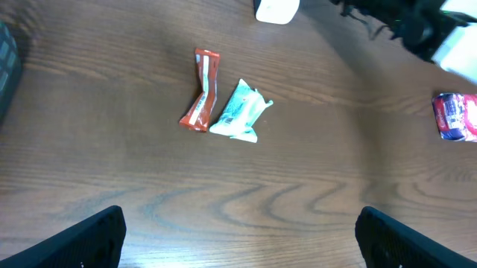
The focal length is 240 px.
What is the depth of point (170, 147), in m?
0.42
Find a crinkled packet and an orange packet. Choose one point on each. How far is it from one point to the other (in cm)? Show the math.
Crinkled packet: pixel (246, 107), depth ~ 44.6 cm
Orange packet: pixel (196, 120), depth ~ 43.1 cm
Difference in the image plane ~ 9.2 cm
Depth difference = 44.6 - 43.1 = 1.5 cm
Distance = sqrt(difference in the image plane**2 + depth difference**2) = sqrt(9.2**2 + 1.5**2) = 9.3 cm
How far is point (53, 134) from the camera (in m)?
0.37
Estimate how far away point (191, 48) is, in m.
0.48
